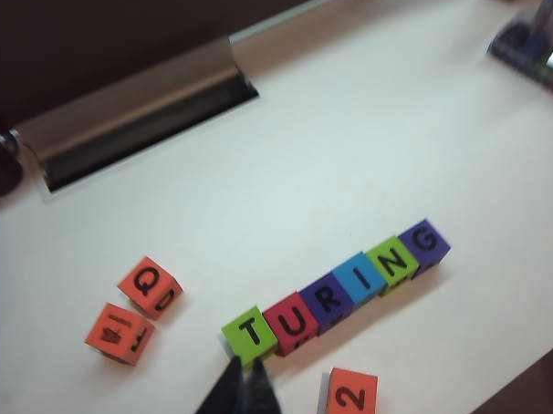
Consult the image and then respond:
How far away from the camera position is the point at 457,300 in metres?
0.545

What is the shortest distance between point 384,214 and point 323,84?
27.2 centimetres

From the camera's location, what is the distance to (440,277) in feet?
1.840

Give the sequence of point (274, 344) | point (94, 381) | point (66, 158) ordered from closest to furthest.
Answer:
1. point (274, 344)
2. point (94, 381)
3. point (66, 158)

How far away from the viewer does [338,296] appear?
503mm

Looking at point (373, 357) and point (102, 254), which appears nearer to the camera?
point (373, 357)

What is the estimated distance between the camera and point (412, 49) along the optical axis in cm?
76.5

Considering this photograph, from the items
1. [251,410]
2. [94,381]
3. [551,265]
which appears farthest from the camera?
[551,265]

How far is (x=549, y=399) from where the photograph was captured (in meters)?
0.483

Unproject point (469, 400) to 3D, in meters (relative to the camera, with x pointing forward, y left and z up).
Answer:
(0.489, -0.229, -0.230)

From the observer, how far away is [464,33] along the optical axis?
0.780 meters

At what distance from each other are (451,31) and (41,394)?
87.8 cm

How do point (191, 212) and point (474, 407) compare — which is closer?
point (474, 407)

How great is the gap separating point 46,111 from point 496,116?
2.378 feet

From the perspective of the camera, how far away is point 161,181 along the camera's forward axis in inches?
25.69

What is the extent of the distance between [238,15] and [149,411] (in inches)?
25.17

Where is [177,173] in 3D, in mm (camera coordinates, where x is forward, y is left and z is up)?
(658, 156, 53)

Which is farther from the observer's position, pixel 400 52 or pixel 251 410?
pixel 400 52

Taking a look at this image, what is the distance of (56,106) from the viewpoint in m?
0.666

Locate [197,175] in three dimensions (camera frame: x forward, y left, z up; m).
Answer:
(0.654, 0.124, 0.050)

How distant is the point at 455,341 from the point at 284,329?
0.222m

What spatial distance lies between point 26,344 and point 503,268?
63.9cm

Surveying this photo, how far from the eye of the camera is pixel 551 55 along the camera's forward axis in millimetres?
696
